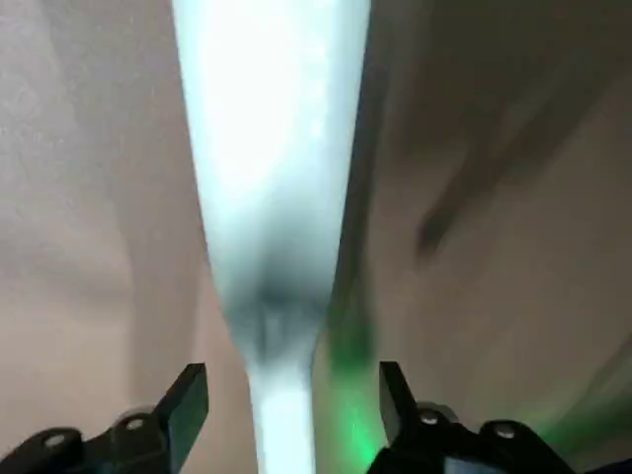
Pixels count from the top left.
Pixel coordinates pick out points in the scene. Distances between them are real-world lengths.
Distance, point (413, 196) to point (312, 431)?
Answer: 11.0 centimeters
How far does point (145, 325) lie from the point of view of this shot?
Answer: 18.4 centimeters
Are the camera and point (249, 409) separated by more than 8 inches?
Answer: yes
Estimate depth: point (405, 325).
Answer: 24.1 centimeters
